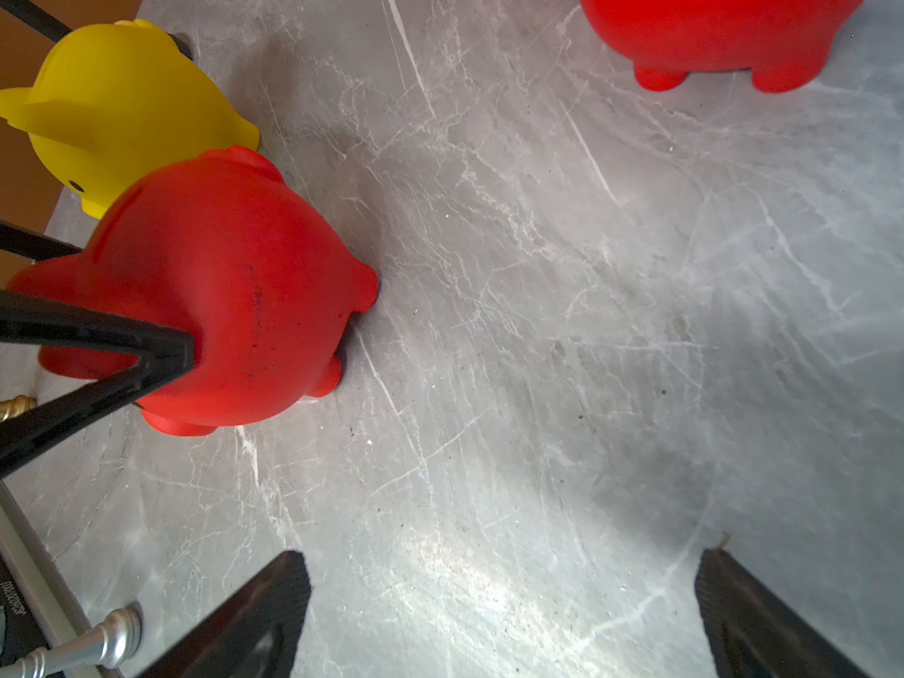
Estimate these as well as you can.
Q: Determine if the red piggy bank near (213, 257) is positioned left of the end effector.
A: Yep
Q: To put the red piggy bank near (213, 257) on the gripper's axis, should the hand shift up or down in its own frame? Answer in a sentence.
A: To aim directly at the red piggy bank near (213, 257), the end effector must shift, in its own frame, up.
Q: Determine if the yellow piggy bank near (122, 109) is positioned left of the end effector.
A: Yep
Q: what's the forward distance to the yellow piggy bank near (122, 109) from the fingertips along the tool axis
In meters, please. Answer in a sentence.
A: Ignoring sideways offset, the yellow piggy bank near (122, 109) is ahead of the fingertips along the tool axis by 0.204 meters.
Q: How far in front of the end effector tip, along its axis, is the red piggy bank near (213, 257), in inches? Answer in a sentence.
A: In the gripper's forward direction, the gap from the tips to the red piggy bank near (213, 257) measures 3.5 inches.
